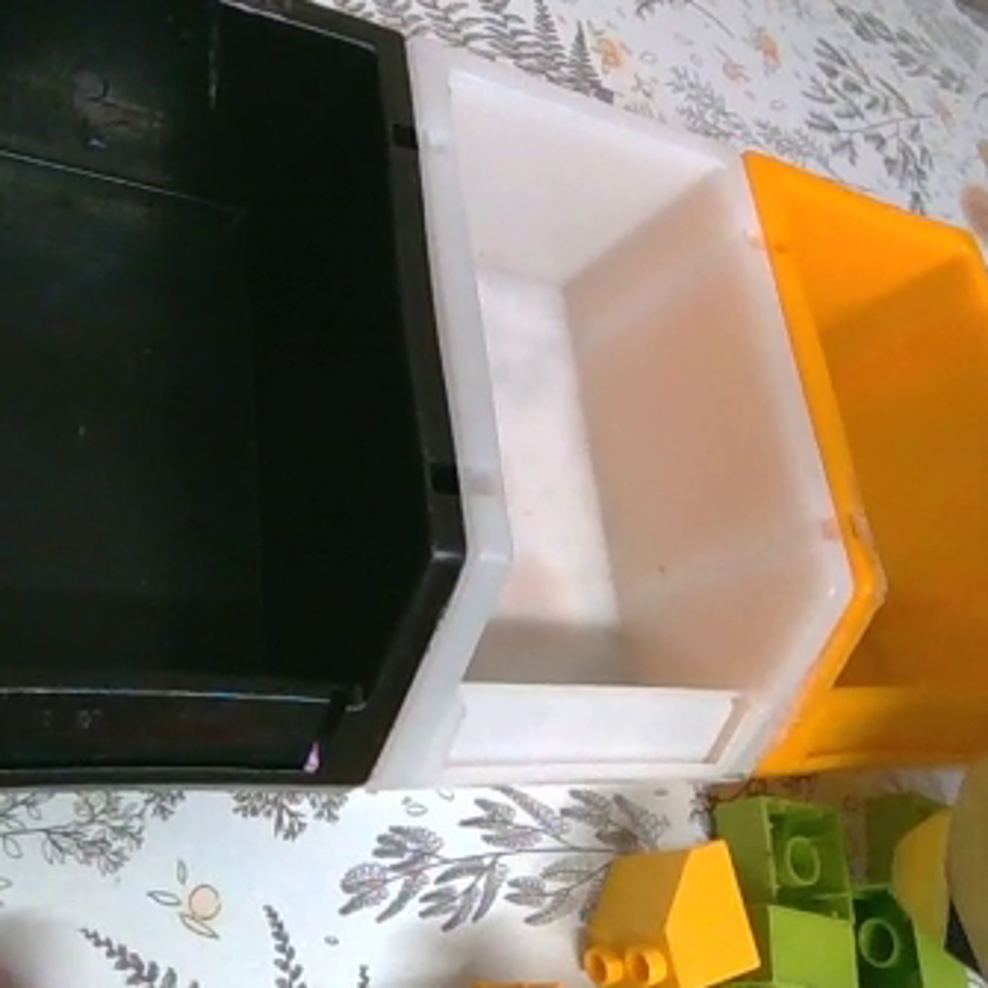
In the camera view, which way is the black bin at 148,532 from the orange bin at 980,606: left or right?
left
The black bin at 148,532 doesn't move. Which way, right or left, does the white bin at 653,597 need to travel in the image to reach it?
left
i'm wondering: would 11 cm forward take the fingertips past the white bin at 653,597? Reply YES or NO.
NO.
If the gripper moves 10 cm straight forward, do its fingertips overshoot the position level with the orange bin at 980,606? Reply YES or NO.
NO.
